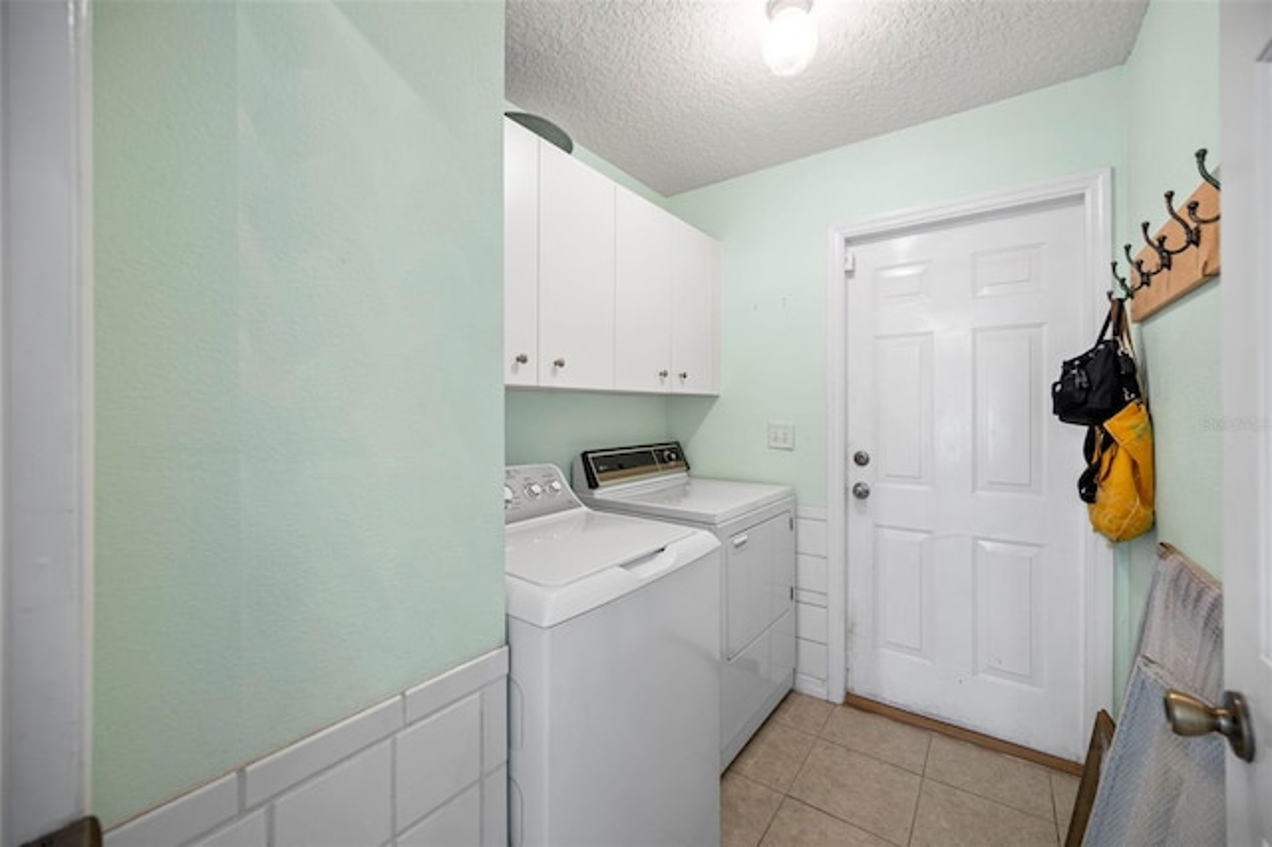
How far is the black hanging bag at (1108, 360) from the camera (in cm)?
141.6
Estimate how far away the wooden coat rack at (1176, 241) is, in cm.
108.0
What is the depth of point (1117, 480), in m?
1.392
